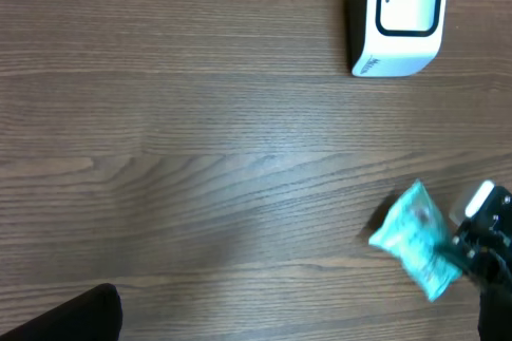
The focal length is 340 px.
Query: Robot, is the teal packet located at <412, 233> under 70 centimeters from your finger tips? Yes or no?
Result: Yes.
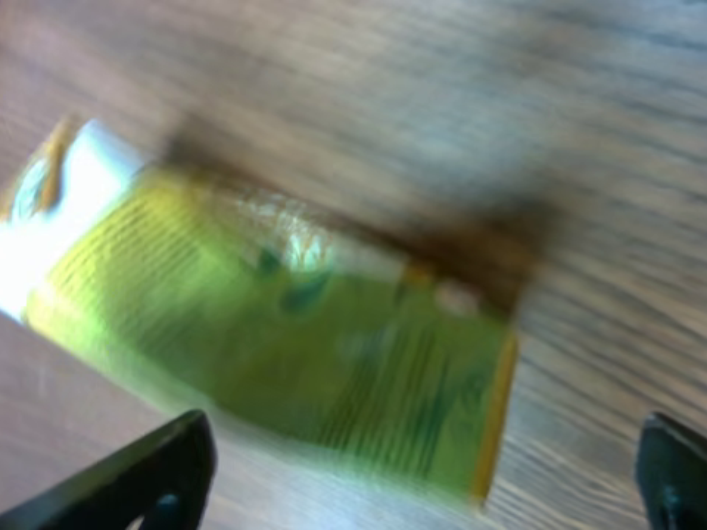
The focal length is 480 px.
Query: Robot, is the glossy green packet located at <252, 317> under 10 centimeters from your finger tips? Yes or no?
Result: Yes.
